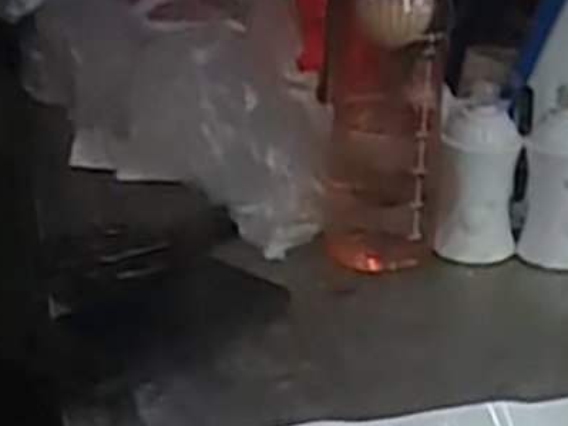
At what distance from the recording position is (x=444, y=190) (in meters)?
0.754

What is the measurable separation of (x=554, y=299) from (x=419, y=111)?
15.2 cm

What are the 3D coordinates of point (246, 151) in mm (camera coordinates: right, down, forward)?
(-27, -45, 823)

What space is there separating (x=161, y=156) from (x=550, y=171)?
0.289 metres

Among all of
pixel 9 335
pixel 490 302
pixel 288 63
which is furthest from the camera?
pixel 9 335

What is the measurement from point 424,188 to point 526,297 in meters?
0.100

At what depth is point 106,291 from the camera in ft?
2.425

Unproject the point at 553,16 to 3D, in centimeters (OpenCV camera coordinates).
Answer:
(23.5, -17.2, 95.5)

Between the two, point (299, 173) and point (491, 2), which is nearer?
point (299, 173)

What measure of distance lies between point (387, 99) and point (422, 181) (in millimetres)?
60

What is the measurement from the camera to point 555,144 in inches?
28.82

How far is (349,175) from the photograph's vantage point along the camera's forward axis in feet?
2.469

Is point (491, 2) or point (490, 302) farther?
point (491, 2)

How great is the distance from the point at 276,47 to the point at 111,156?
16.3 cm

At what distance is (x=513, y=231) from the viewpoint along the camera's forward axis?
30.65 inches

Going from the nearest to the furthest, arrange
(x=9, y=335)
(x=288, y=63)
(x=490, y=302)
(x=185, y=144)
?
(x=490, y=302), (x=185, y=144), (x=288, y=63), (x=9, y=335)

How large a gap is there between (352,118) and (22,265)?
1.378 ft

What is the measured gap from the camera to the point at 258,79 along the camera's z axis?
898 millimetres

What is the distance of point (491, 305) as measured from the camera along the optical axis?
0.709 metres

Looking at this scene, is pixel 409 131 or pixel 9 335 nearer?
pixel 409 131

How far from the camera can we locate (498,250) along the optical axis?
76.0 centimetres

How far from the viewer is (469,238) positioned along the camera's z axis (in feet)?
2.459

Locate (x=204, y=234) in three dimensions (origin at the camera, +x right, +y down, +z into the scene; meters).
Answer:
(-0.056, 0.015, 0.788)
